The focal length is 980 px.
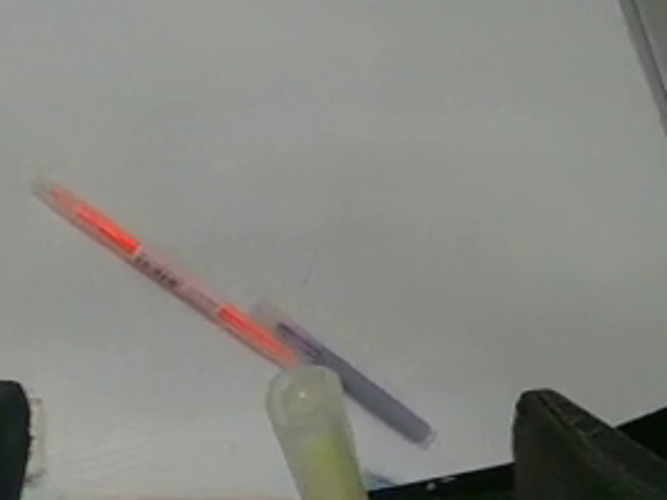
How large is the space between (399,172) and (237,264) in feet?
0.443

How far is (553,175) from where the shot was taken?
0.655m

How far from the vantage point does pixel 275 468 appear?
0.446 metres

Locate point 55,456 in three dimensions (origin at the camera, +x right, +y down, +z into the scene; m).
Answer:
(-0.111, 0.083, 0.383)

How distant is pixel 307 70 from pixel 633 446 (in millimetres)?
449

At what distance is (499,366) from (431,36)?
0.214 m

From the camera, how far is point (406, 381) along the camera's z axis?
20.22 inches

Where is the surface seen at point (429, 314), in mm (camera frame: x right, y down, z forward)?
(52, 36, 539)

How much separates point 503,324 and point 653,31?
1.456 ft

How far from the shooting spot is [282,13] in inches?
21.54

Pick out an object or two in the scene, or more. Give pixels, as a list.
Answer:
- lilac pen (349, 376)

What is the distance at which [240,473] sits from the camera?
0.433 metres

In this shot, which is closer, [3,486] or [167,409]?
[3,486]

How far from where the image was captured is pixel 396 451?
49.2cm

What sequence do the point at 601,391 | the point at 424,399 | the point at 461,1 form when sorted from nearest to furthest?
1. the point at 424,399
2. the point at 601,391
3. the point at 461,1

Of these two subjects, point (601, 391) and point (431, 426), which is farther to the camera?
point (601, 391)

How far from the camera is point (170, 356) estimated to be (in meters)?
0.431

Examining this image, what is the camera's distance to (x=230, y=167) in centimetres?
48.8
